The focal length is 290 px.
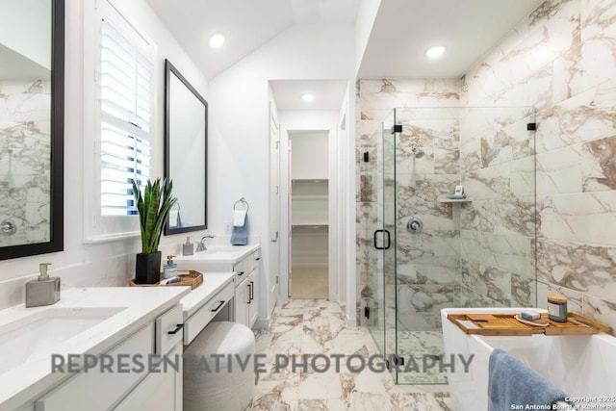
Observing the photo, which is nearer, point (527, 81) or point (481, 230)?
point (527, 81)

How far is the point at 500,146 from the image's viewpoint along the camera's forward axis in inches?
87.9

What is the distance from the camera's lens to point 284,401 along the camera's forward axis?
1799 mm

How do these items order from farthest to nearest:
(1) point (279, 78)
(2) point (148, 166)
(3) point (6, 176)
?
(1) point (279, 78) > (2) point (148, 166) > (3) point (6, 176)

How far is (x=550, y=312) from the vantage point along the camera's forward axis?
1530 mm

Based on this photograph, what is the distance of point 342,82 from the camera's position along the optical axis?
2967mm

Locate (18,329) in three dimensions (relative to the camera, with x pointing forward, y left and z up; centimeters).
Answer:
(92, 92, -40)

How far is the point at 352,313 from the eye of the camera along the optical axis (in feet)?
9.62

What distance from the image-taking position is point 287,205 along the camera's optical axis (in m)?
3.78

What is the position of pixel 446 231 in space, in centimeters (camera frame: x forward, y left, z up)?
(249, -119, -22)

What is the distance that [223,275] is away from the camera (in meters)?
1.88

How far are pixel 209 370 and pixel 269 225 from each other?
1637 mm

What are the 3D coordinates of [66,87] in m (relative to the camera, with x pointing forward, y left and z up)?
(1.28, 1.07, 0.52)

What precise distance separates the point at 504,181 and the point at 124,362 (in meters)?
2.51

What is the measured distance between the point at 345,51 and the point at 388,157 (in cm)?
141

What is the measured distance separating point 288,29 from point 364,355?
3.17 m

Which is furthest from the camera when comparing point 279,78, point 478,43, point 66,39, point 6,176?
point 279,78

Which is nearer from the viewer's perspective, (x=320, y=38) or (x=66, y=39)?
(x=66, y=39)

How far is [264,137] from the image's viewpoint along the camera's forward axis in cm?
291

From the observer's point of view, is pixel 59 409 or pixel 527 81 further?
pixel 527 81

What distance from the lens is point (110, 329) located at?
826 millimetres

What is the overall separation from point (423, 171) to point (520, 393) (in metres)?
1.70

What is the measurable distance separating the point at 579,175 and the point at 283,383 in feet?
7.19
